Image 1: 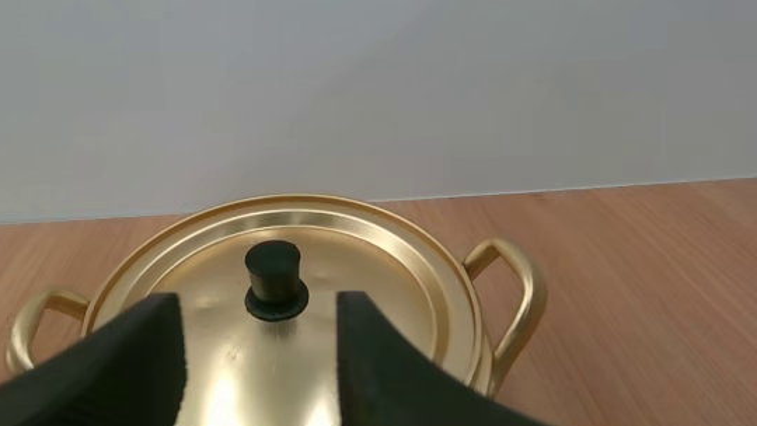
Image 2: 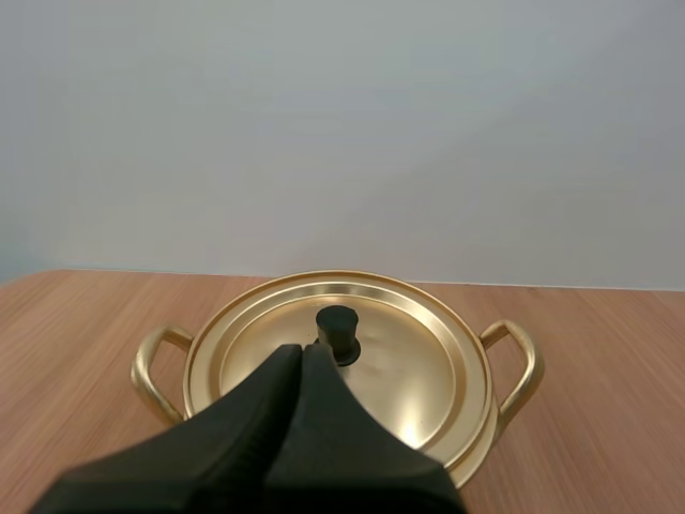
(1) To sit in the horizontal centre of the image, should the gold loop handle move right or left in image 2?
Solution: right
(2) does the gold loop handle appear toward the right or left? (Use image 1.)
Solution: right
